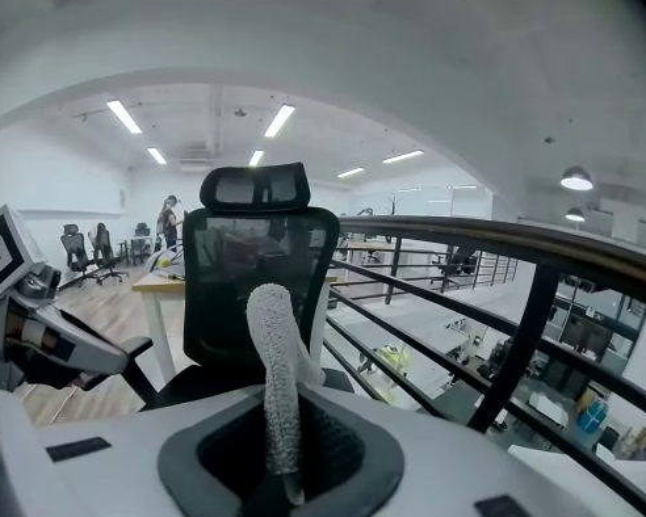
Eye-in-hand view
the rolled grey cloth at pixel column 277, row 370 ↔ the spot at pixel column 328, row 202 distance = 5.92 meters.
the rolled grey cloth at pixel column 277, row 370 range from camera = 0.08 meters.
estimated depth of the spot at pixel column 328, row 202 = 5.76 meters.
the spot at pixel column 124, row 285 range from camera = 2.39 meters.
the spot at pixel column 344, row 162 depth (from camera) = 5.23 meters.
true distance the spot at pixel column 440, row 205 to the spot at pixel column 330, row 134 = 3.03 meters.
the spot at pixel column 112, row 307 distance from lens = 1.61 meters.
